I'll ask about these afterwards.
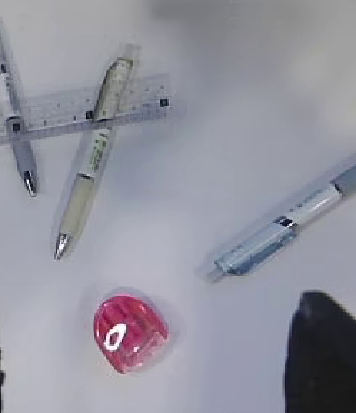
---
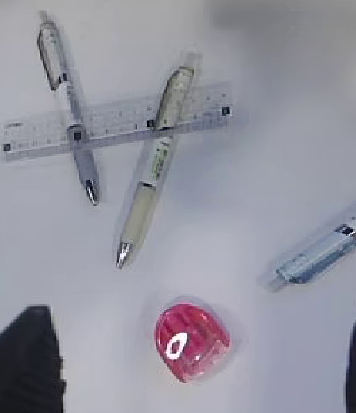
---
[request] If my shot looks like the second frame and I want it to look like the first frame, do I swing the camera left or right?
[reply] right
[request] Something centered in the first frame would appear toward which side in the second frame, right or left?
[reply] right
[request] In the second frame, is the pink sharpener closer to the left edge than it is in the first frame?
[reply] no
